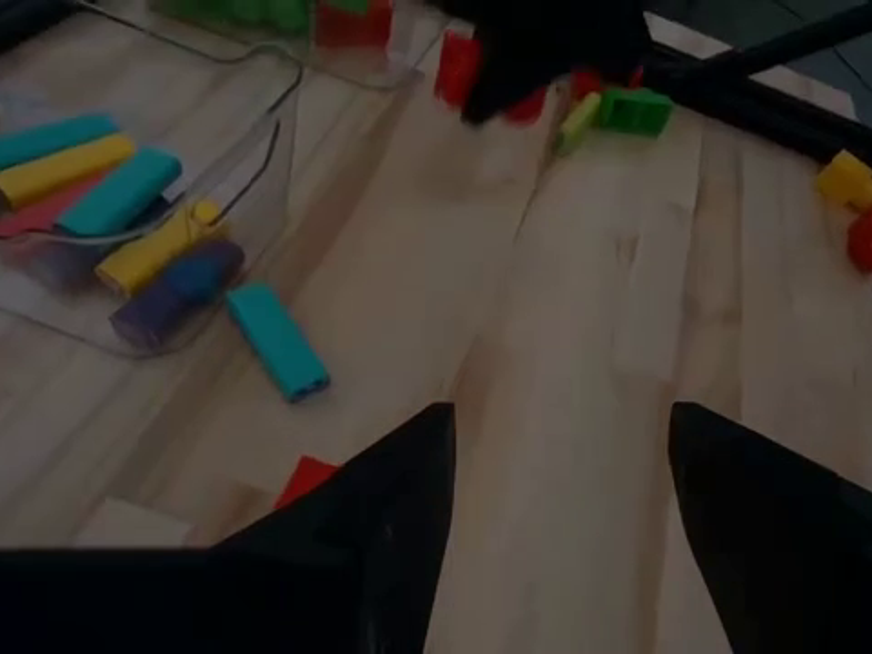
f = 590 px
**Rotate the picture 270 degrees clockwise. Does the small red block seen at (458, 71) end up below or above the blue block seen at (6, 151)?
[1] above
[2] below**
[1]

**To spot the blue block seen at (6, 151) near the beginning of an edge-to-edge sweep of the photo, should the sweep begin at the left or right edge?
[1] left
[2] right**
[1]

